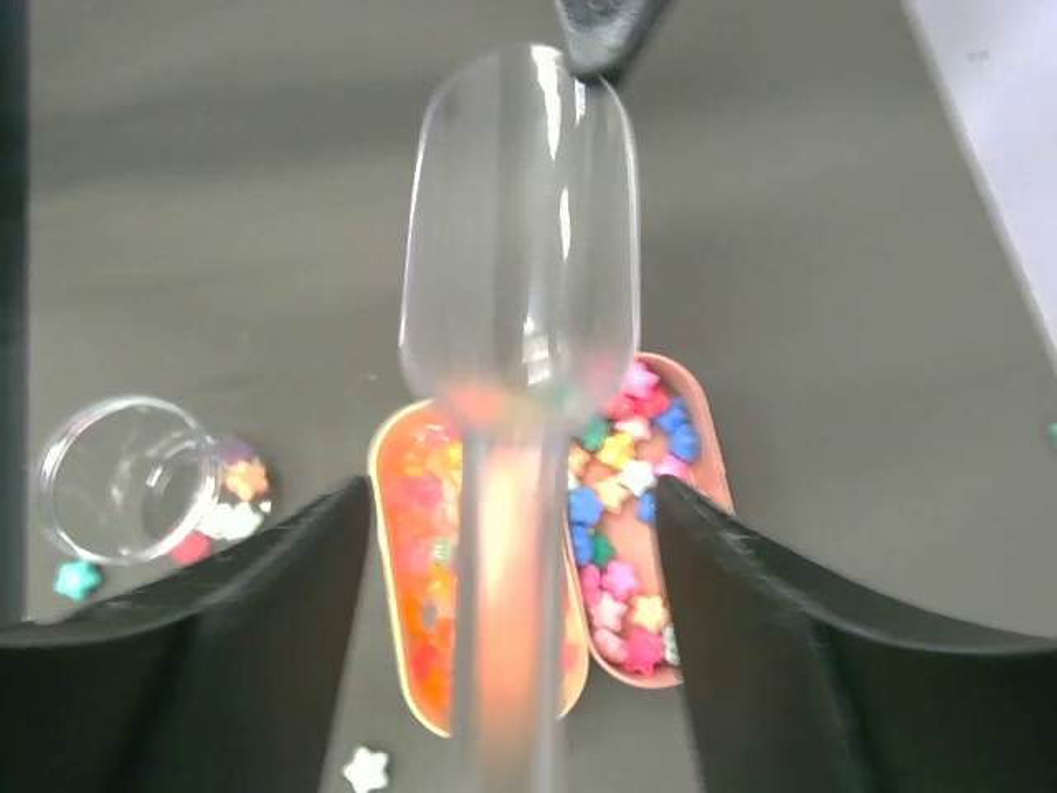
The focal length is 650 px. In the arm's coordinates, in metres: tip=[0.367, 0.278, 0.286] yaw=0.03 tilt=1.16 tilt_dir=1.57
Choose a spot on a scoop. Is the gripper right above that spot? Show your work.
Scoop: pixel (519, 152)
Where the gripper would land: (512, 489)
Offset right in the picture ≈ 0.001 m
Offset up in the picture ≈ 0.085 m
Picture right, in the arm's axes = (cos(yaw), sin(yaw)) = (cos(0.03), sin(0.03)) = (1.000, 0.030)
Picture up, in the arm's axes = (-sin(yaw), cos(yaw)) = (-0.030, 1.000)
Move = offset right × picture right + offset up × picture up = 0.001 × (1.000, 0.030) + 0.085 × (-0.030, 1.000) = (-0.002, 0.085) m
Goal = tip + move = (0.367, 0.278) + (-0.002, 0.085) = (0.365, 0.363) m
Length of the move = √((-0.002)² + 0.085²) = 0.085 m
Lined up (within 0.02 m)? 0.085 ≥ 0.02, so no
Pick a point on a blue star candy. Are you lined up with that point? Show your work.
Blue star candy: pixel (78, 579)
Where the gripper would land: (512, 489)
Offset right in the picture ≈ -0.249 m
Offset up in the picture ≈ -0.017 m
Picture right, in the arm's axes = (cos(yaw), sin(yaw)) = (cos(0.03), sin(0.03)) = (1.000, 0.030)
Picture up, in the arm's axes = (-sin(yaw), cos(yaw)) = (-0.030, 1.000)
Move = offset right × picture right + offset up × picture up = -0.249 × (1.000, 0.030) + (-0.017) × (-0.030, 1.000) = (-0.248, -0.024) m
Goal = tip + move = (0.367, 0.278) + (-0.248, -0.024) = (0.119, 0.254) m
Length of the move = √((-0.248)² + (-0.024)²) = 0.249 m
Lined up (within 0.02 m)? 0.249 ≥ 0.02, so no
